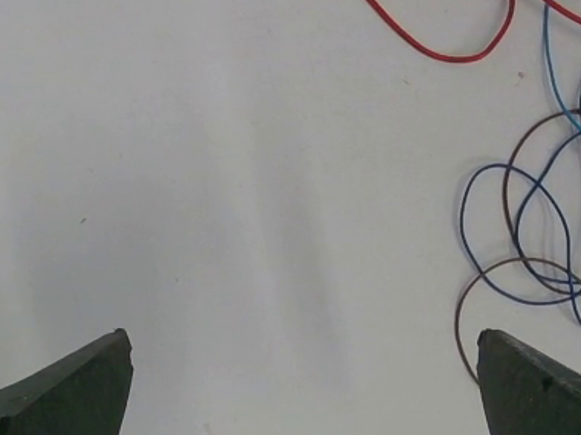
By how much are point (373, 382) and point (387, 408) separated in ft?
0.054

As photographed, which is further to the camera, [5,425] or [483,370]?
[483,370]

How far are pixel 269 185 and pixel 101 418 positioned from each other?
20.8 centimetres

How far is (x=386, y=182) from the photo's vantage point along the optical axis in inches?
13.02

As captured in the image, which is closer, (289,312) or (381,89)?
(289,312)

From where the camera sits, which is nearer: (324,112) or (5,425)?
(5,425)

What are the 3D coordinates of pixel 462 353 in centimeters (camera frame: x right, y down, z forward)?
(9.6, 7.6, 32.5)

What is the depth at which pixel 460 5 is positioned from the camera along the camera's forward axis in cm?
34.9

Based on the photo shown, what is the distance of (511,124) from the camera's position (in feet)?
1.131

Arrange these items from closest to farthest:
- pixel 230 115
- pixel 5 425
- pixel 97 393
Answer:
pixel 5 425, pixel 97 393, pixel 230 115

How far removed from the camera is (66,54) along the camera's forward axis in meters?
0.316

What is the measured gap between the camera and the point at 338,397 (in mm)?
314

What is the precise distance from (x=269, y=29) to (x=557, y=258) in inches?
8.15

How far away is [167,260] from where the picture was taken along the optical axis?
0.310 m

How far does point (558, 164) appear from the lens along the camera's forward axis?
34.6cm

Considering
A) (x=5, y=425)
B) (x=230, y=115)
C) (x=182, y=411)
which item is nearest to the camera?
(x=5, y=425)

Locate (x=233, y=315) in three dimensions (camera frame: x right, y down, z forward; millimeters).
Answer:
(-30, 52, 312)

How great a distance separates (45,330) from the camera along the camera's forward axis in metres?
0.298

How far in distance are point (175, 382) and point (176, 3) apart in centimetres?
19.8

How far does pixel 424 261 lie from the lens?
32.9 centimetres

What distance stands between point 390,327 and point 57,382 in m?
0.238

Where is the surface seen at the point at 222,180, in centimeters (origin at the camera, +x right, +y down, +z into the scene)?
(-3.6, -1.9, 31.9)

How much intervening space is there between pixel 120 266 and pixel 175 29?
127 mm
